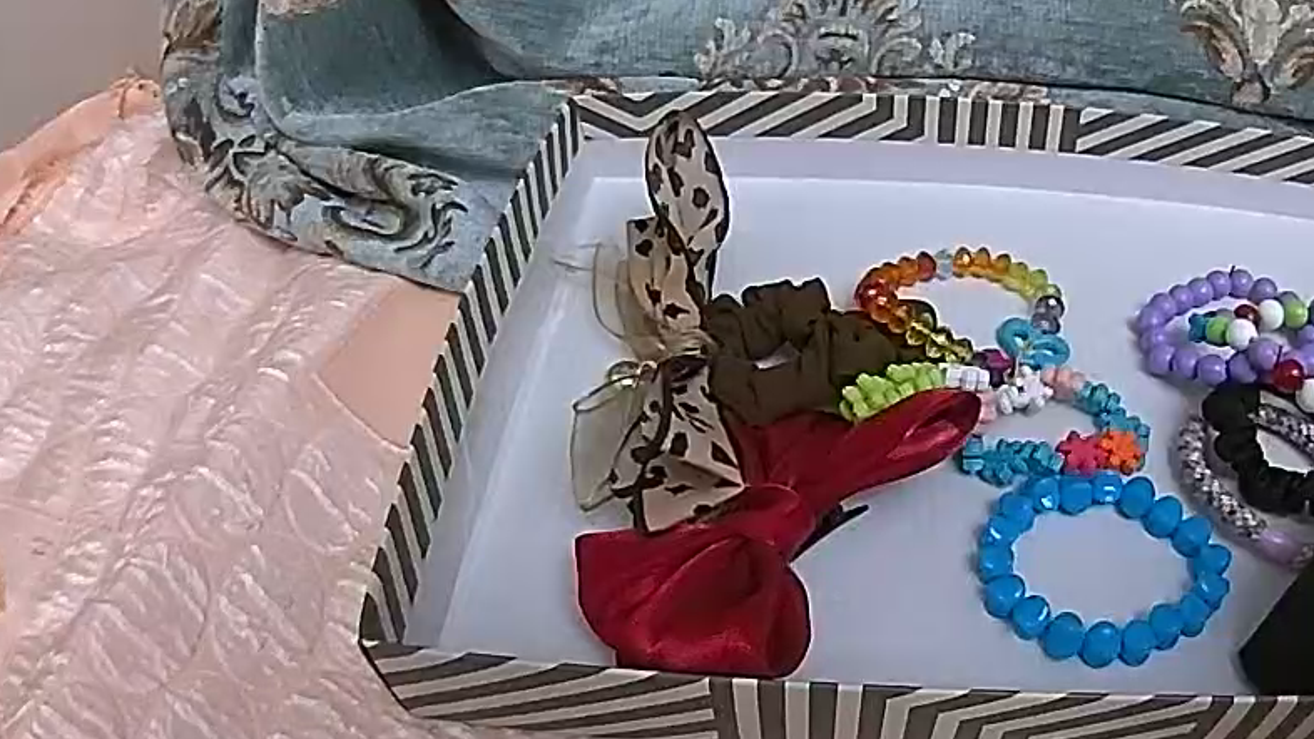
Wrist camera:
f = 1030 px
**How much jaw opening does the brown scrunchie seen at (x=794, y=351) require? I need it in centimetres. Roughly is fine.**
5

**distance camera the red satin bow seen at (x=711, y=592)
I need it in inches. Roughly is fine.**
9

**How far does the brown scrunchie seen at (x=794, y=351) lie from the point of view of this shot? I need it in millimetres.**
285

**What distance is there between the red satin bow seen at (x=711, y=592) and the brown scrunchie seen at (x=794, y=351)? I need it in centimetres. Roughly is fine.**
8

